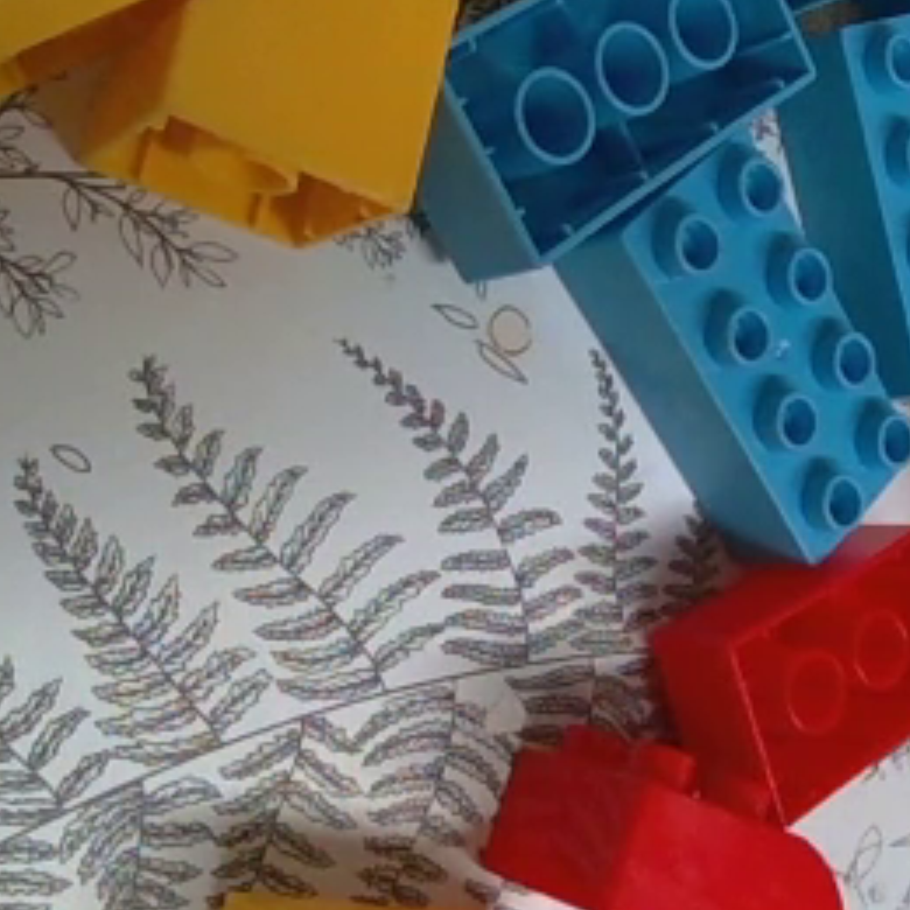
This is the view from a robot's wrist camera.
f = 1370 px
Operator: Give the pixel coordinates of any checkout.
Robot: no checkout in this image
